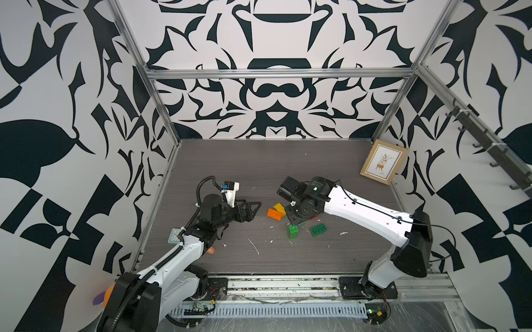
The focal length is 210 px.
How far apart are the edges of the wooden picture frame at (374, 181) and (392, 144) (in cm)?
19.8
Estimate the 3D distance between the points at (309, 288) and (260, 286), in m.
0.183
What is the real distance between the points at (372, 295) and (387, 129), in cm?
85.8
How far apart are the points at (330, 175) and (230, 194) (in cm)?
56.0
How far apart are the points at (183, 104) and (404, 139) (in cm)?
112.8
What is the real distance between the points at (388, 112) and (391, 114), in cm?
1.6
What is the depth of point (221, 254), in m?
0.834
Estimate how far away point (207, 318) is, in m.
0.698
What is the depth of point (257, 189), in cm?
102.3
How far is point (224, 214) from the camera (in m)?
0.711
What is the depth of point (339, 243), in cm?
86.8
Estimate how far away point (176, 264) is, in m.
0.497
